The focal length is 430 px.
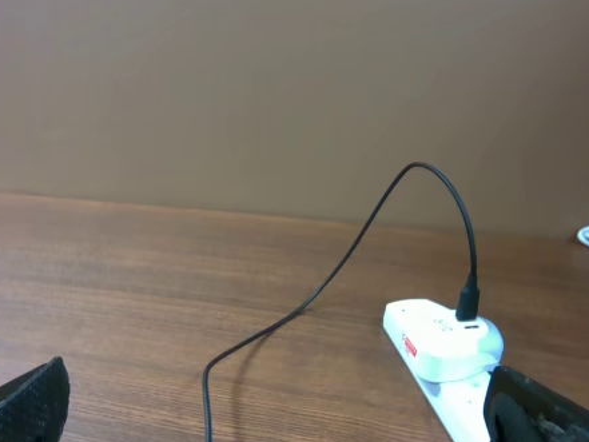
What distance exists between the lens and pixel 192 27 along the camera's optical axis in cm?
54.5

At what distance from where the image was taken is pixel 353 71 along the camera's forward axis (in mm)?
544

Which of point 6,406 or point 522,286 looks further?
point 522,286

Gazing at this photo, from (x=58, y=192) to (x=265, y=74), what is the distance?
0.39 meters

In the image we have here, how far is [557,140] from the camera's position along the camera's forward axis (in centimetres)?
54.8

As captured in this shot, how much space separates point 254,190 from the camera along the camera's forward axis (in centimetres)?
62.9

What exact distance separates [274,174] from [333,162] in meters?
0.08

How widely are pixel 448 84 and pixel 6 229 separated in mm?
602

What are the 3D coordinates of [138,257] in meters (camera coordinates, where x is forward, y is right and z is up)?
(0.511, -0.188, -0.043)

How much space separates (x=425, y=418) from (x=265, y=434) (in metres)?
0.12

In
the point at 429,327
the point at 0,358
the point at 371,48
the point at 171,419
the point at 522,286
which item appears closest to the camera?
the point at 171,419

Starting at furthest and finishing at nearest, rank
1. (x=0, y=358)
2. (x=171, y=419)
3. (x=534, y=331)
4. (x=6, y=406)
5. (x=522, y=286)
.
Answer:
(x=522, y=286)
(x=534, y=331)
(x=0, y=358)
(x=171, y=419)
(x=6, y=406)

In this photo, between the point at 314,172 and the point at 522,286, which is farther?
the point at 314,172

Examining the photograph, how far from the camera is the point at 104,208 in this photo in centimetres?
63.4

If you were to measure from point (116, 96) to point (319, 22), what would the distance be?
0.29 metres

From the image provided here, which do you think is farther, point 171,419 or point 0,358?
point 0,358

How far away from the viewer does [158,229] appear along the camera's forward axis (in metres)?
0.58

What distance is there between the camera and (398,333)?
0.37 m

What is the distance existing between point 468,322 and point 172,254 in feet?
1.11

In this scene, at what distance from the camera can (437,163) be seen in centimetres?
57.9

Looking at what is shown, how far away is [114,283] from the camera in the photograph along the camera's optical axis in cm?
45.8

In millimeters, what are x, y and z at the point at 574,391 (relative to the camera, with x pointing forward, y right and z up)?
(346, 221, -135)

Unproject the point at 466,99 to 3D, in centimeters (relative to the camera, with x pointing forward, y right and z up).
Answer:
(54.2, 21.1, 15.0)
